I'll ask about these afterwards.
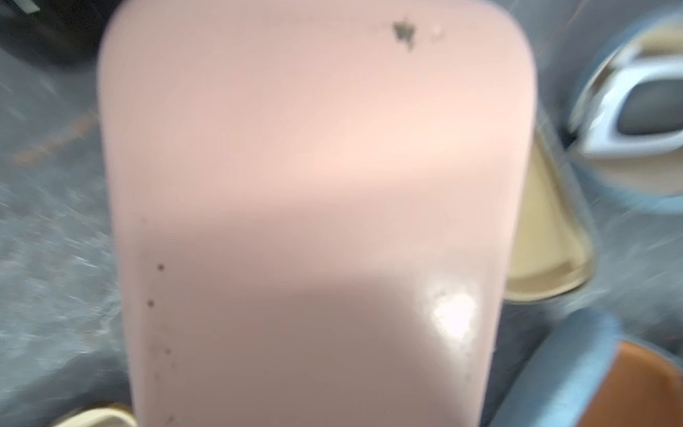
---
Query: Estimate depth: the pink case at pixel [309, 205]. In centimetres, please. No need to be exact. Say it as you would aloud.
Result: five centimetres
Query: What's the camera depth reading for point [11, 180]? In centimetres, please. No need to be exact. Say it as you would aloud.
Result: seventeen centimetres
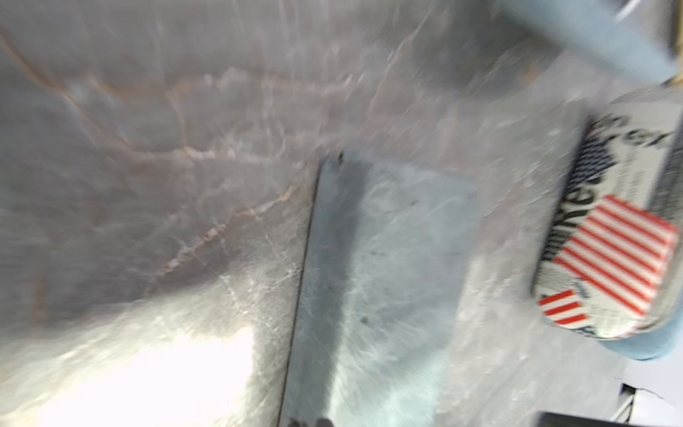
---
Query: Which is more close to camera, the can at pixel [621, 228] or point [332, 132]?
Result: point [332, 132]
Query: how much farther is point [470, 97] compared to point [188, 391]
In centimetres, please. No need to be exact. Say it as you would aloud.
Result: seven centimetres
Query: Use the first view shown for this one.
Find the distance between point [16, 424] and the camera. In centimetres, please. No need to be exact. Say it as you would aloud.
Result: seventeen centimetres
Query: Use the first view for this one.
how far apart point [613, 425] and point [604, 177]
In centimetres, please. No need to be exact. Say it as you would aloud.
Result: thirteen centimetres
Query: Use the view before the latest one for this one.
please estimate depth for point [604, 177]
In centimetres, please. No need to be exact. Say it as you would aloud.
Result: twenty-two centimetres
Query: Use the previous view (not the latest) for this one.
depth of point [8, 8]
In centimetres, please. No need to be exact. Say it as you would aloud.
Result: thirteen centimetres
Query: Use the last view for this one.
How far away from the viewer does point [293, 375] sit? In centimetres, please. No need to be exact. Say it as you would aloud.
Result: fourteen centimetres
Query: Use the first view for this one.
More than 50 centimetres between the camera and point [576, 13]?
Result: no
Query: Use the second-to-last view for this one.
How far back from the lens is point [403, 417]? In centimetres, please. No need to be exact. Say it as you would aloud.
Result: six centimetres
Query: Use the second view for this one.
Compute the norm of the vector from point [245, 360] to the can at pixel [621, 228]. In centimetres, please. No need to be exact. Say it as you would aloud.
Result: twenty-five centimetres
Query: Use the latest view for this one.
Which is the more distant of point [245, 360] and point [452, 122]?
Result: point [452, 122]
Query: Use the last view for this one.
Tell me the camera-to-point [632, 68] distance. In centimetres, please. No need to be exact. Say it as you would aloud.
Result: nineteen centimetres
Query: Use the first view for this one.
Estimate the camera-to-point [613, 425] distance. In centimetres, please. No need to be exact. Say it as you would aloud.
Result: twenty-one centimetres
